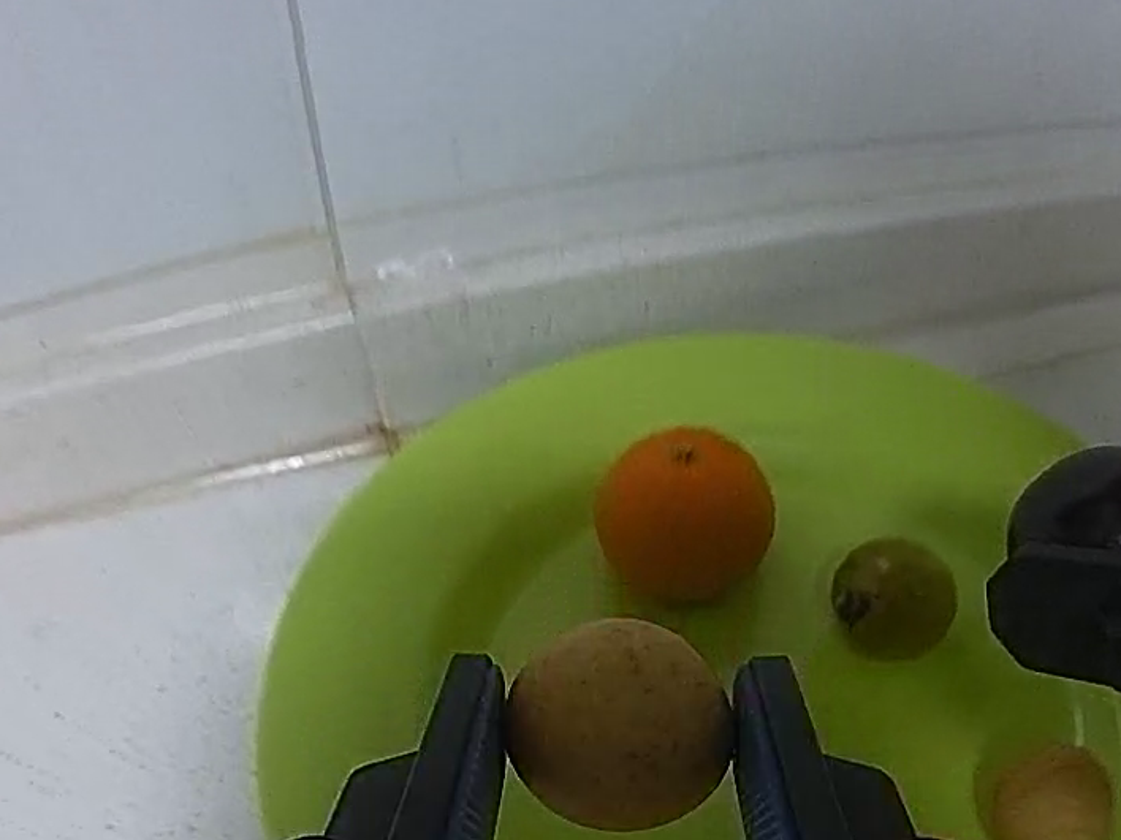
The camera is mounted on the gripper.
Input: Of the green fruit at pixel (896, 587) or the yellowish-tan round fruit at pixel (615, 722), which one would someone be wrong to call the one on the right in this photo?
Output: the yellowish-tan round fruit
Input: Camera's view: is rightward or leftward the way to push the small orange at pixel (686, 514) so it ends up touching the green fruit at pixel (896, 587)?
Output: rightward
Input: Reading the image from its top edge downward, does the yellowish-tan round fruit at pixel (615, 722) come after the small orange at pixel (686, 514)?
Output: yes
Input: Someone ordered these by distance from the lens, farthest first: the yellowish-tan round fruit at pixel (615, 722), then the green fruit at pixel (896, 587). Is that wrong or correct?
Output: wrong
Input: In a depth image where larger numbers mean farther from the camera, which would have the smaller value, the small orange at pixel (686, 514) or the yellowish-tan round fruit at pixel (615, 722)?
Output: the yellowish-tan round fruit
